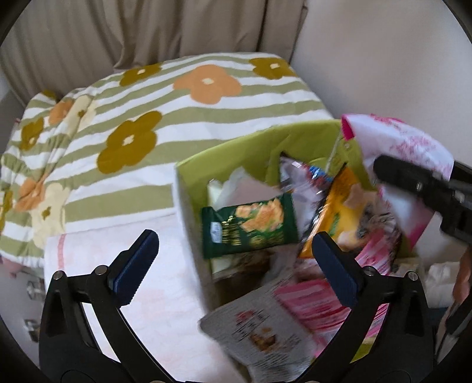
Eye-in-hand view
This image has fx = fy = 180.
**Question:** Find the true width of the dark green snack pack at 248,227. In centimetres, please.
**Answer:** To fit around the dark green snack pack at 248,227, the fingers should spread 5.2 cm.

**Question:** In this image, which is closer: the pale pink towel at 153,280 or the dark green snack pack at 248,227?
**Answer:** Between the dark green snack pack at 248,227 and the pale pink towel at 153,280, the nearer to the camera turns out to be the dark green snack pack.

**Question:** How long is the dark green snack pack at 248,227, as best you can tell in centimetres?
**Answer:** A ruler laid along the dark green snack pack at 248,227 would read about 10.5 cm.

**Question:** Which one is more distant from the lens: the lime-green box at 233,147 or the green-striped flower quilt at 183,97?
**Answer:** Comparing how far the lime-green box at 233,147 and the green-striped flower quilt at 183,97 are from the camera, the farther is the green-striped flower quilt.

